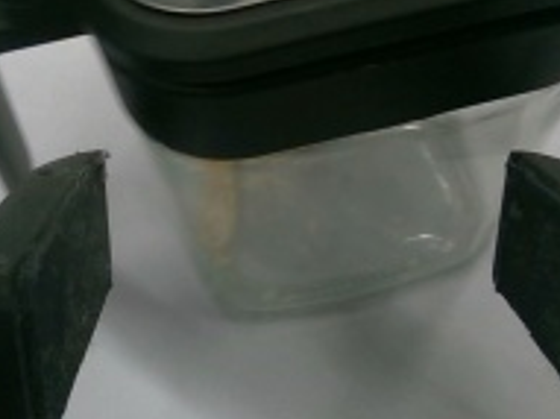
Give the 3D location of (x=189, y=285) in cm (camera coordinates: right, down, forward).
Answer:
(-2.1, 1.7, 14.8)

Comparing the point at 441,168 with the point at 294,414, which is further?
the point at 441,168

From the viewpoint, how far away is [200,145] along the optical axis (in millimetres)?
82

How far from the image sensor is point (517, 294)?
98mm

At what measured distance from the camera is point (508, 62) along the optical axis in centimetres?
7.9

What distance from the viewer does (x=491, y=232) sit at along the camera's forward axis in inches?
5.92

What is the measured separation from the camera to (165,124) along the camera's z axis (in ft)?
0.263

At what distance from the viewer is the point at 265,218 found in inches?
6.12

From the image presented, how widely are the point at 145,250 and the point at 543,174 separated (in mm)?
94

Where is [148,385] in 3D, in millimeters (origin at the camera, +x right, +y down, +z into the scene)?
(-28, 37, 138)

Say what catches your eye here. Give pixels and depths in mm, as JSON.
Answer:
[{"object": "jar", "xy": [338, 224], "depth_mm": 154}]

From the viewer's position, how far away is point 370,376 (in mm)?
136

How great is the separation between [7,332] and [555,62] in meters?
0.072

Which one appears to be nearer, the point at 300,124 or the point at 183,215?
the point at 300,124

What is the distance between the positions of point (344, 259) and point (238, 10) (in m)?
0.088

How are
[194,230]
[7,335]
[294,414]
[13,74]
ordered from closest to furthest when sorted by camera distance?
[7,335] → [294,414] → [194,230] → [13,74]

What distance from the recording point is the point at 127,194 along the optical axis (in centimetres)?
16.0
